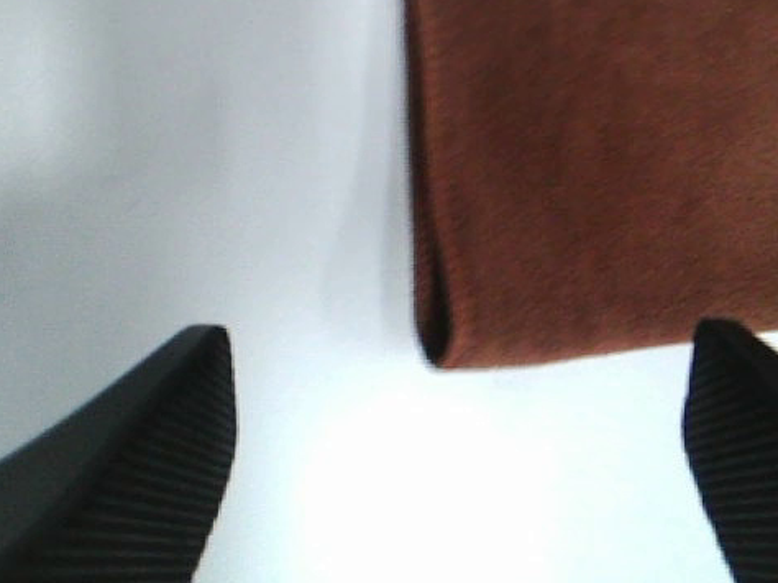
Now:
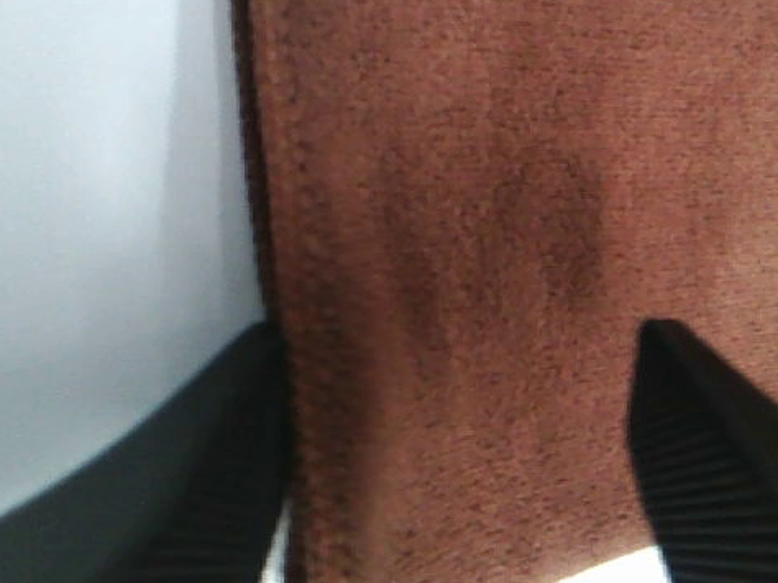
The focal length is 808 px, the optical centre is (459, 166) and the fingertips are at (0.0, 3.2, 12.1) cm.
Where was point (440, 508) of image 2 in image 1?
[531, 285]
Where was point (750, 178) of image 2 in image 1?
[748, 92]
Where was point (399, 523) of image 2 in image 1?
[505, 288]
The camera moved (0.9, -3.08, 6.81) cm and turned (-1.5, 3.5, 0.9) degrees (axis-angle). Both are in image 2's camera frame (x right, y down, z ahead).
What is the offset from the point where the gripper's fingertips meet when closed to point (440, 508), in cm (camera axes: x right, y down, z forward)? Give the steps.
Match in image 1: (531, 285)
Lens distortion: small
Corrected for the turn = (531, 285) rotated by (1.5, -3.5, -0.9) degrees = (483, 262)
Disparity in y = 262 - 508 = -246 px
Pixels from centre = 262 - 166 = 96 px
Depth = (focal length * move down - pixels from centre * move ahead) / disparity = (808 * (-3.08) - 96 * 6.81) / (-246) = (-2488.64 - 653.76) / (-246) = -3142.4 / (-246) = 12.8 cm
Right of the camera = (x - centre x) * depth / focal length = (440 - 459) * 12.8 / 808 = -0.3 cm
Down from the camera = (y - centre y) * depth / focal length = (508 - 166) * 12.8 / 808 = 5.4 cm
Offset = (right, down, depth) - fingertips = (-0.3, 5.4, 12.8) - (0.0, 3.2, 12.1) = (-0.3, 2.2, 0.7) cm
Between the fingers? no
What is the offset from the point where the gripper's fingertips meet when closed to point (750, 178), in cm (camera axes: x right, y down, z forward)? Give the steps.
Match in image 1: (748, 92)
Lens distortion: small
Corrected for the turn = (748, 92) rotated by (1.5, -3.5, -0.9) degrees = (693, 68)
Disparity in y = 68 - 178 = -110 px
Pixels from centre = 68 - 166 = -98 px
Depth = (focal length * move down - pixels from centre * move ahead) / disparity = (808 * (-3.08) - (-98) * 6.81) / (-110) = (-2488.64 - (-667.38)) / (-110) = -1821.26 / (-110) = 16.6 cm
Right of the camera = (x - centre x) * depth / focal length = (750 - 459) * 16.6 / 808 = 6.0 cm
Down from the camera = (y - centre y) * depth / focal length = (178 - 166) * 16.6 / 808 = 0.2 cm
Offset = (right, down, depth) - fingertips = (6.0, 0.2, 16.6) - (0.0, 3.2, 12.1) = (6.0, -3.0, 4.5) cm
Between the fingers? no
